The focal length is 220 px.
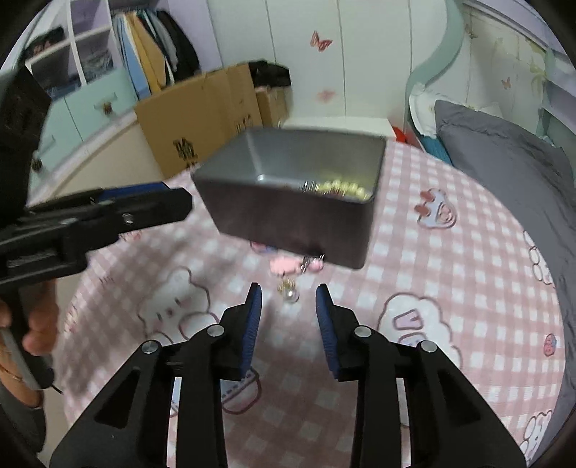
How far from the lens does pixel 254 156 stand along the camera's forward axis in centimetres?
23.5

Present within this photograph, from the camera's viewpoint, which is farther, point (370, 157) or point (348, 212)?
point (370, 157)

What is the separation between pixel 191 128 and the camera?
71.8cm

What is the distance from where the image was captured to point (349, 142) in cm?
18.0

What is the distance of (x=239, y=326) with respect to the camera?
3.33 inches

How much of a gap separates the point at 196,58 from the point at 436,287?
4.867 feet

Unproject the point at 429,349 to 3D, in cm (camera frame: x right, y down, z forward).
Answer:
(5.2, 4.1, 6.1)

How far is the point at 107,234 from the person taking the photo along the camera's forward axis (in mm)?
75

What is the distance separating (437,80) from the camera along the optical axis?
0.81 meters

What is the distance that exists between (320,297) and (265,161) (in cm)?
17.7

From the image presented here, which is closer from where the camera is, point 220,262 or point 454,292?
point 454,292

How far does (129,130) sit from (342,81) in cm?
114.1

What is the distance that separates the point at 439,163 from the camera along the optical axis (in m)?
0.24

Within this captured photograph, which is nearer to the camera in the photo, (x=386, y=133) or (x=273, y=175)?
(x=273, y=175)

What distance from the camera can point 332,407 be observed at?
99 mm

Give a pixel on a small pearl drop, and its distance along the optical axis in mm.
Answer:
(291,294), 155 mm

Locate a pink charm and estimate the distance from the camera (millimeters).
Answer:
[286,265], 166 millimeters

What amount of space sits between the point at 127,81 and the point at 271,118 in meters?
0.79

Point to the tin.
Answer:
[288,216]

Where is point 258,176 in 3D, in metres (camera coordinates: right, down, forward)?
(-0.033, -0.069, 0.256)
